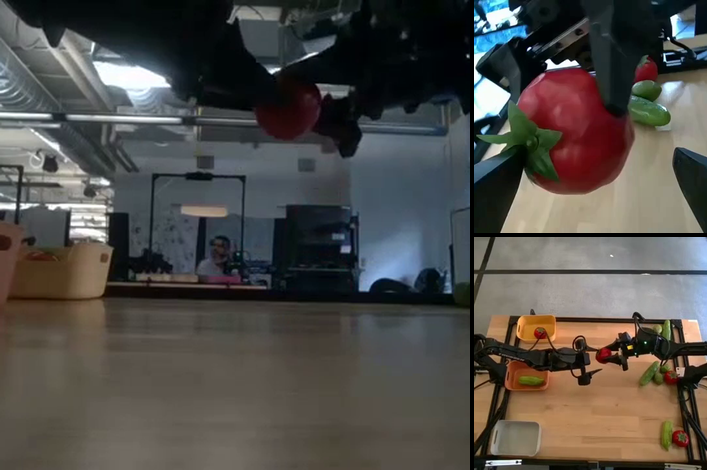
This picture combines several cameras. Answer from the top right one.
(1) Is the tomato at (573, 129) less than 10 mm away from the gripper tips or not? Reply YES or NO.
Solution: NO
